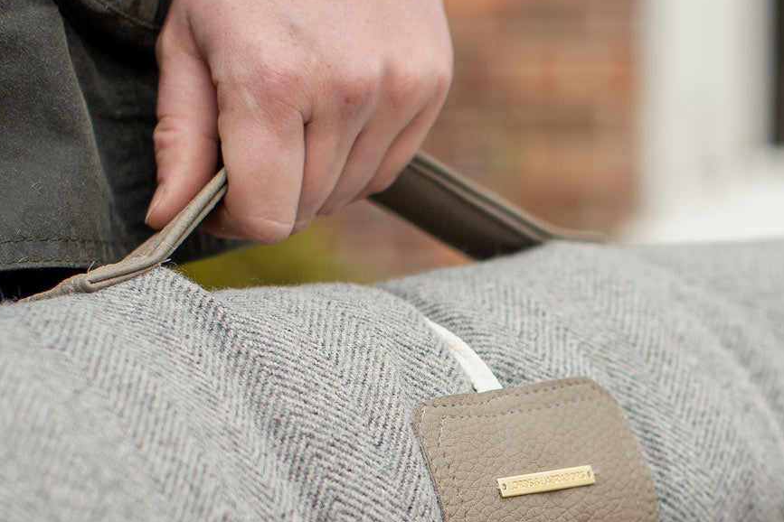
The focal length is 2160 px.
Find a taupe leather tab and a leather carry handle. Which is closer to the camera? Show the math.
Taupe leather tab: at (539, 488), depth ~ 57.2 cm
Leather carry handle: at (407, 199), depth ~ 71.5 cm
Depths: 57.2 < 71.5
Closer to the camera: taupe leather tab
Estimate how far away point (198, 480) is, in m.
0.51
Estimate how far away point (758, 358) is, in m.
0.64
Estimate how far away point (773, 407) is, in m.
0.64
